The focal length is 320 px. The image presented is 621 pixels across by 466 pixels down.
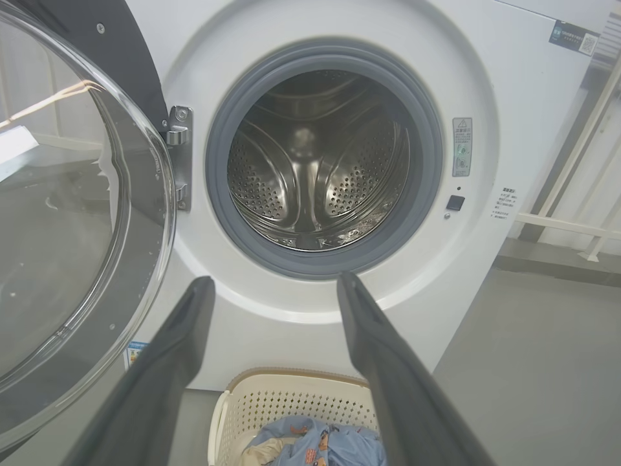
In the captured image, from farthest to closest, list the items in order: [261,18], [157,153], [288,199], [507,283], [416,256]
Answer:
[507,283] → [288,199] → [416,256] → [261,18] → [157,153]

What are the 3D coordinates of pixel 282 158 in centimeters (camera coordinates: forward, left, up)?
(79.8, 7.2, 18.3)

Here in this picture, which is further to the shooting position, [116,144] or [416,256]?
[416,256]

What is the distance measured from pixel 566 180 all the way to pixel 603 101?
33.7cm

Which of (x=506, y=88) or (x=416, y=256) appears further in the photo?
(x=416, y=256)

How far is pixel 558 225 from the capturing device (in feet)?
5.210

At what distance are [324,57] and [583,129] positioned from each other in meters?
1.539

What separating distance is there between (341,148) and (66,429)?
0.789 m

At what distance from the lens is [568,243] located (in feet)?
5.475

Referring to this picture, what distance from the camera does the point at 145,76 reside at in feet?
1.020

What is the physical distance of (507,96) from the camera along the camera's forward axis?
1.406ft

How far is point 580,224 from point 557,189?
0.218m

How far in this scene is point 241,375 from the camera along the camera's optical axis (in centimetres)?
51.0

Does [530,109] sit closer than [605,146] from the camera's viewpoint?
Yes

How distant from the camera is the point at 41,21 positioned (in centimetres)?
20.6

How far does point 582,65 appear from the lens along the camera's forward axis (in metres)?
0.421

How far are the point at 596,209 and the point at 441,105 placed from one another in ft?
5.257

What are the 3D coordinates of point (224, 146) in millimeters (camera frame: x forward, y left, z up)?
(427, 117, 115)

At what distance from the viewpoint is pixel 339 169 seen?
82.2 cm

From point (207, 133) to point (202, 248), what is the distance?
172mm

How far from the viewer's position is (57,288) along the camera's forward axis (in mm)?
274

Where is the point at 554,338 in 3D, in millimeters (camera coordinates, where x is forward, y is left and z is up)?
(1065, -793, -346)

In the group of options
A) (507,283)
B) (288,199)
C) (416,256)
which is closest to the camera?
(416,256)
